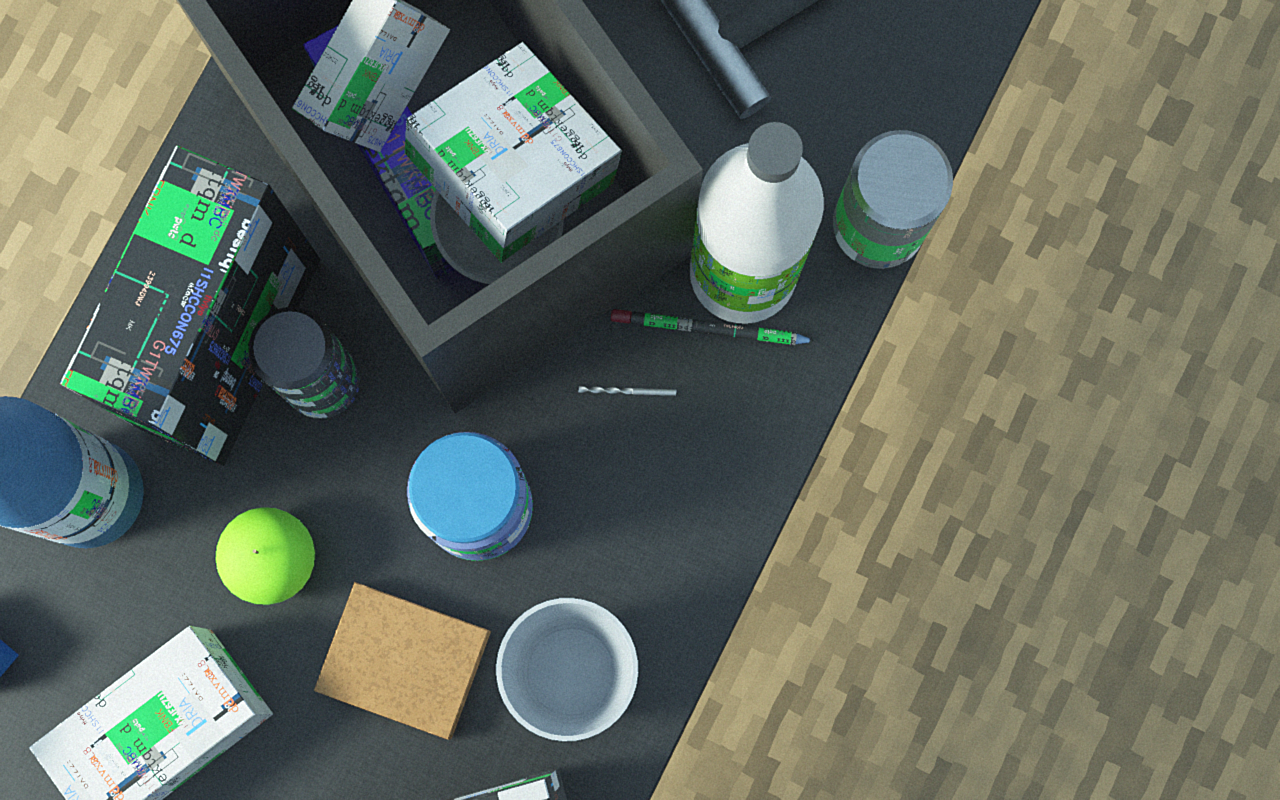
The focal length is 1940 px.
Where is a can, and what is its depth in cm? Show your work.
Pixel: (304, 362)
Edge pixels: (276, 391), (333, 334)
Size in the image = sqrt((333 - 276)**2 + (391 - 334)**2) = 81 px
True size ~ 5.1 cm
Depth = focal length * true size / size in the image = 1940 * 5.1 / 81 = 122.1 cm
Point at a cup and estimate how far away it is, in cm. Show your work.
Pixel: (567, 669)
Edge pixels: (567, 598), (567, 740)
Size in the image = 740 - 598 = 142 px
True size ~ 9.0 cm
Depth = focal length * true size / size in the image = 1940 * 9.0 / 142 = 123.0 cm
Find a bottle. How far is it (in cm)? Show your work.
Pixel: (755, 226)
Edge pixels: (699, 200), (811, 243)
Size in the image = sqrt((811 - 699)**2 + (243 - 200)**2) = 120 px
True size ~ 7.3 cm
Depth = focal length * true size / size in the image = 1940 * 7.3 / 120 = 118.0 cm
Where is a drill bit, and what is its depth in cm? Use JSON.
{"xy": [630, 391], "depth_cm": 134.7}
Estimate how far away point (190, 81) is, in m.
2.250
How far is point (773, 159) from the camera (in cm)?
106.5
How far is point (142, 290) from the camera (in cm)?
115.7
